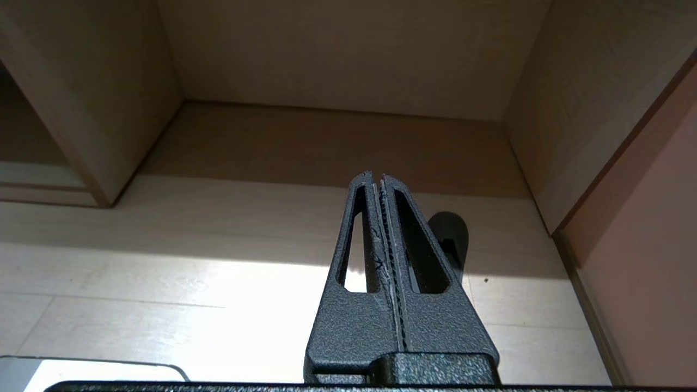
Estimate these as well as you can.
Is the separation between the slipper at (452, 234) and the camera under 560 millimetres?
Nope

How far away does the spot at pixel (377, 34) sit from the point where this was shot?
Somewhere near 1078 millimetres.

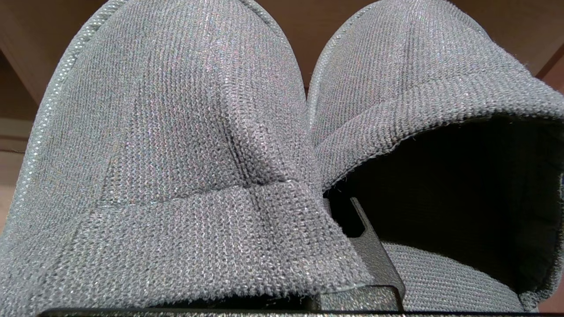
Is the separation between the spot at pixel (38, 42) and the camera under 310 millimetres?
Nope

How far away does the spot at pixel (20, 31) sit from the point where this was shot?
Somewhere near 643 millimetres.

